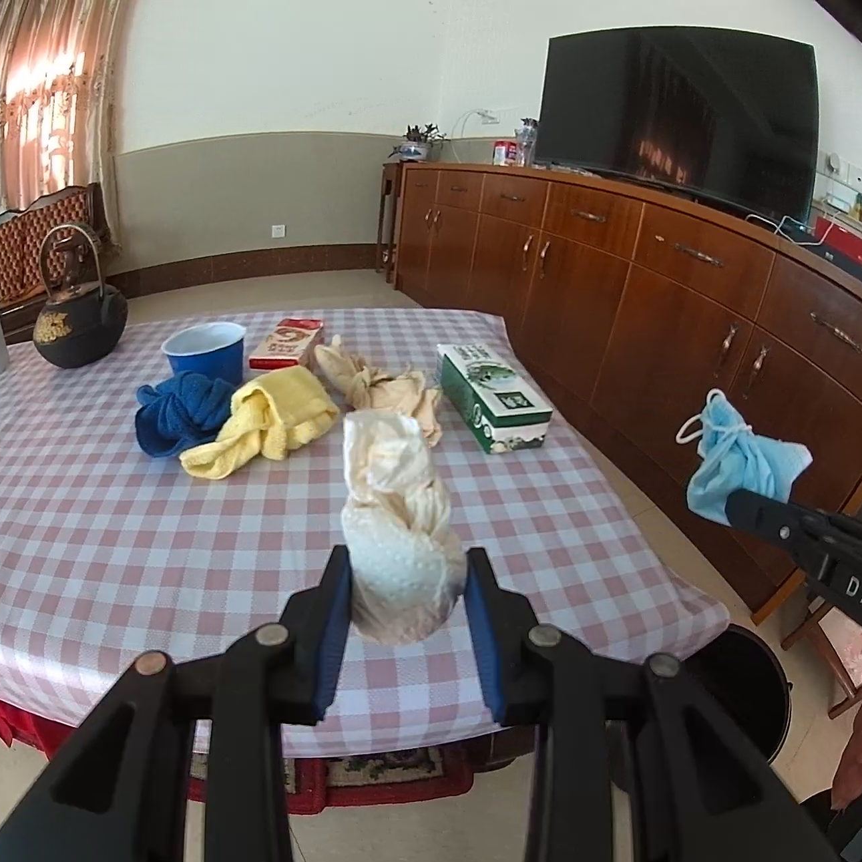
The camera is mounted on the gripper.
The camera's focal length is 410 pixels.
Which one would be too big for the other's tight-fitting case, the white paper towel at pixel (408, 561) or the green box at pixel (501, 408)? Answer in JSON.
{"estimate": "the green box"}
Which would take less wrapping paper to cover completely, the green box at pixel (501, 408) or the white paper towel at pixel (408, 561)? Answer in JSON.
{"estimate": "the white paper towel"}
